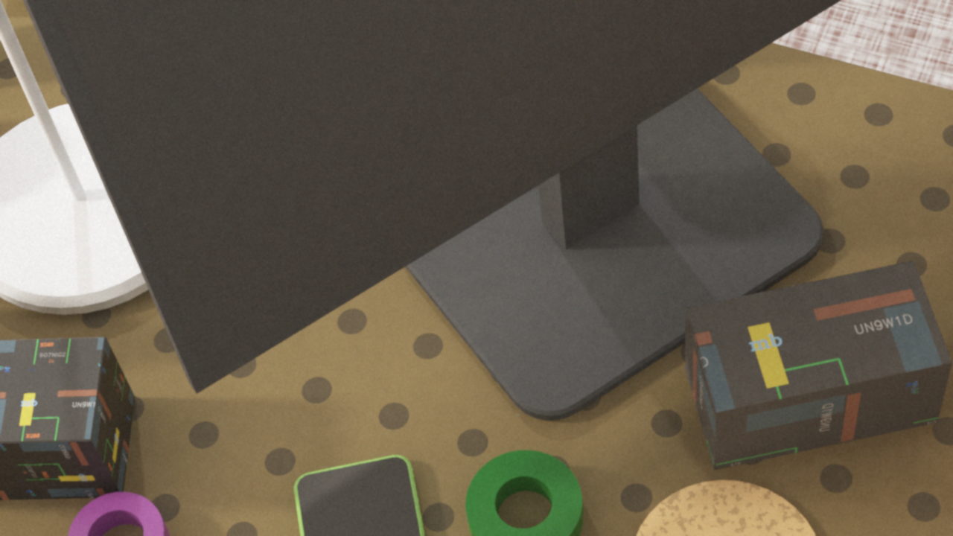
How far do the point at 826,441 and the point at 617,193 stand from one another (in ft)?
0.633

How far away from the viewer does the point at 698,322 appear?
1069mm

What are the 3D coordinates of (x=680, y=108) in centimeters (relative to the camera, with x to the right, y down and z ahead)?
(12.8, -10.0, 122.3)

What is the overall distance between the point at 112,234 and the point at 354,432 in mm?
203

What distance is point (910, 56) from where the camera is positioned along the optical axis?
2.006 metres

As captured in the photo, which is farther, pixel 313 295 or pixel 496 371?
pixel 496 371

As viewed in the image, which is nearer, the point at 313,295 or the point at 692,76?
the point at 313,295

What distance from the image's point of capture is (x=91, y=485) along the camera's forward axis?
1108 millimetres

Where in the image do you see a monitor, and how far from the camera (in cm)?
(418, 145), 98.7 cm

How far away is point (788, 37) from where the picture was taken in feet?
6.670

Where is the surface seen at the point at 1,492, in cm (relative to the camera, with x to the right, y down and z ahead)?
(-27.2, 12.9, 111.8)

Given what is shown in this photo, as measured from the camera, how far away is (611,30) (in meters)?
1.015

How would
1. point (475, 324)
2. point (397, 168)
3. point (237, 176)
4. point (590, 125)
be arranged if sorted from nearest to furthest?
point (237, 176), point (397, 168), point (590, 125), point (475, 324)

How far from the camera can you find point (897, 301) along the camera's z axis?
1.065 meters

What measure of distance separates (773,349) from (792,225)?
13.6cm

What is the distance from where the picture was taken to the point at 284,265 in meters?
0.993

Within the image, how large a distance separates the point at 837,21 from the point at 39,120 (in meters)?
1.110

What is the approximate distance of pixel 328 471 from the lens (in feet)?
3.641
